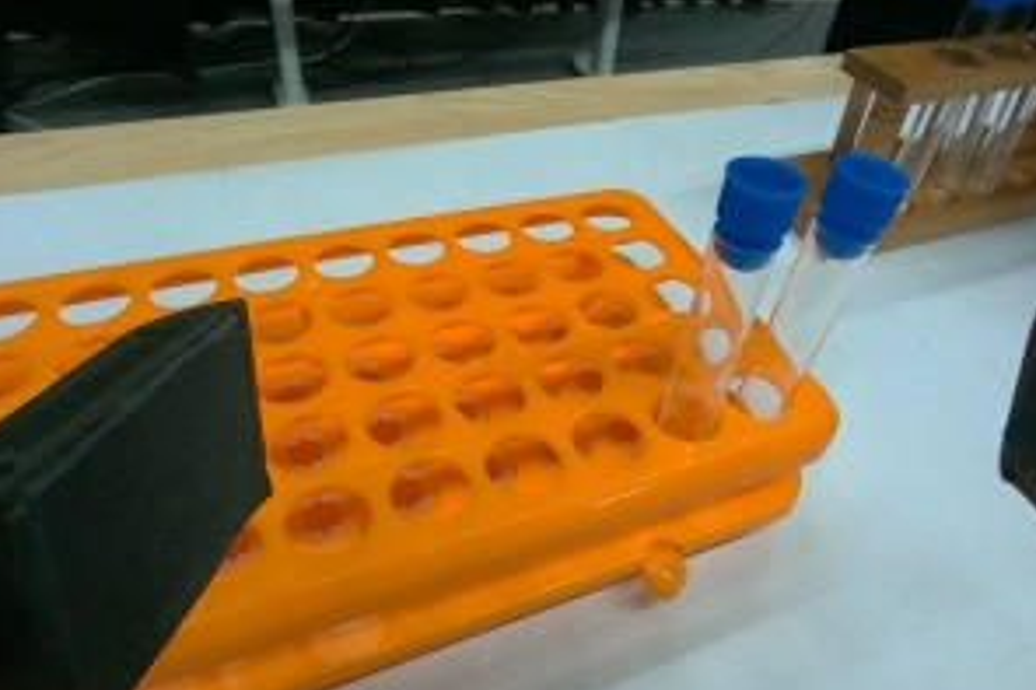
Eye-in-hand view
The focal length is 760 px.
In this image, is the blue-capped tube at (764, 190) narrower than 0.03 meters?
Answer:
yes
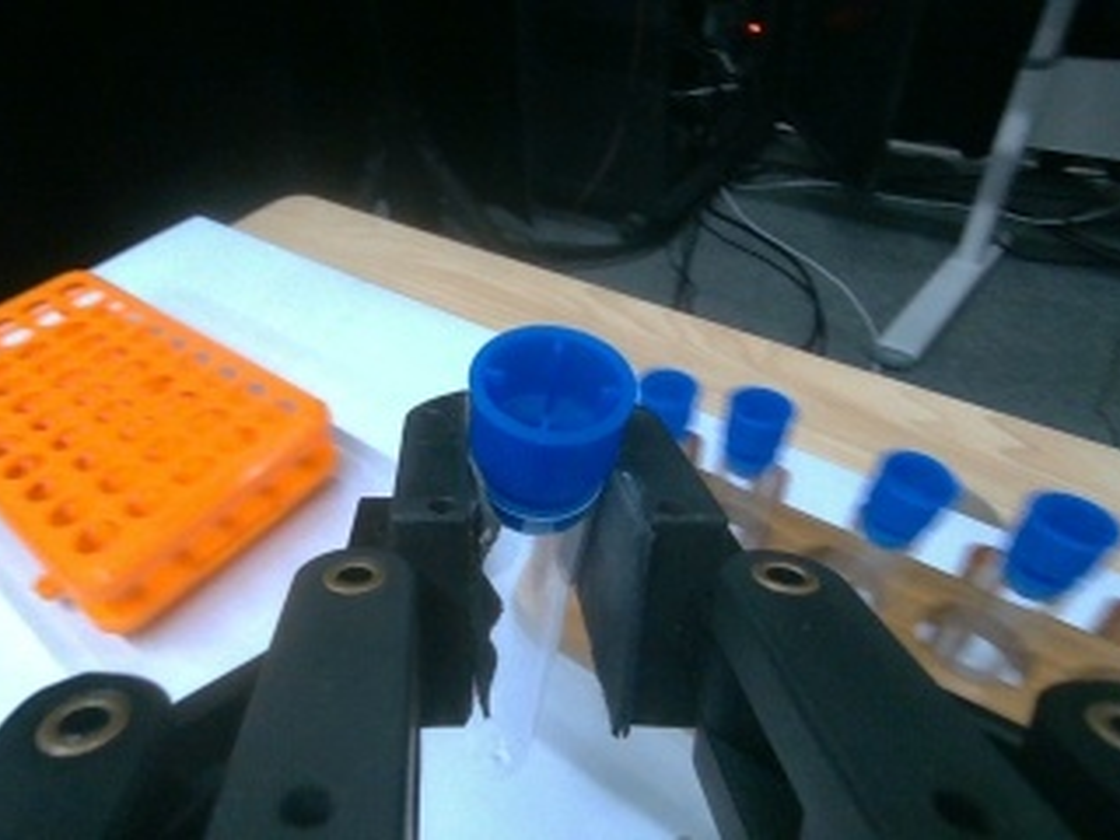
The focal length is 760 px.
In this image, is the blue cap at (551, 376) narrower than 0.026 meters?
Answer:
yes
